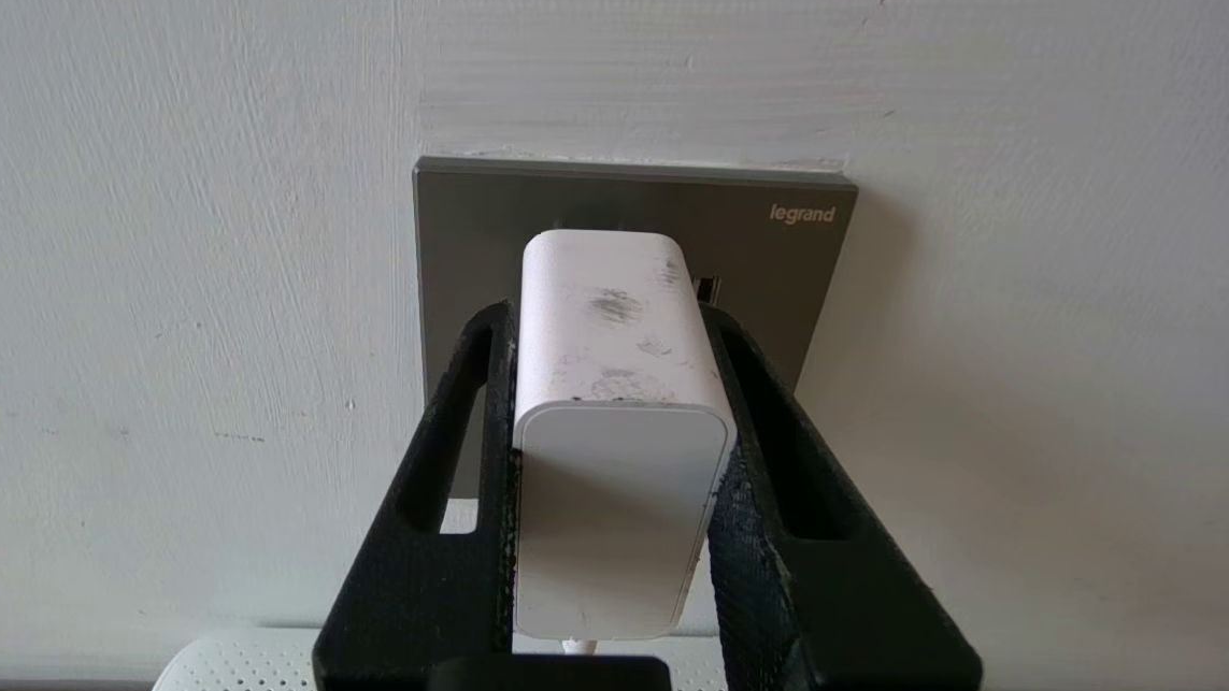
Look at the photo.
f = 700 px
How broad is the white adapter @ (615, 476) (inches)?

My estimate is 1.2 inches.

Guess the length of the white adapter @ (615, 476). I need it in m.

It measures roughly 0.070 metres.

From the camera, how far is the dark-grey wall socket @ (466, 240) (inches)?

Looks like 5.3 inches.

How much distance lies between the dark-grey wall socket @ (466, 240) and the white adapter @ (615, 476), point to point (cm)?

I get 5.9 centimetres.

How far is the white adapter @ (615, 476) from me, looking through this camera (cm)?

Roughly 9.8 centimetres.

